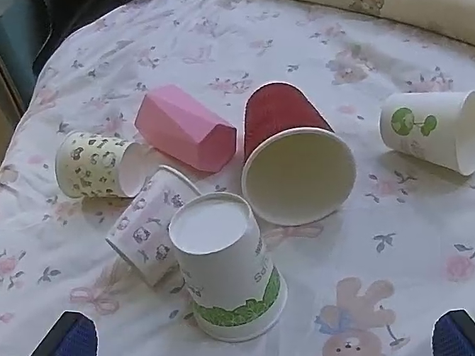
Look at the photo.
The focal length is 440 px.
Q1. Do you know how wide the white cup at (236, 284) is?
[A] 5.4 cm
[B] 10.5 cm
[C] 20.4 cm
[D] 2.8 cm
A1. A

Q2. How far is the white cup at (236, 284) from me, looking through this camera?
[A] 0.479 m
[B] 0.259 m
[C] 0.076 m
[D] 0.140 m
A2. B

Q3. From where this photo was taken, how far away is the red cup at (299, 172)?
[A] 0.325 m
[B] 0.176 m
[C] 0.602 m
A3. A

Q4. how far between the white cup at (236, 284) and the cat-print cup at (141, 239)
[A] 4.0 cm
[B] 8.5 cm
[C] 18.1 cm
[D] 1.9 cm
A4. B

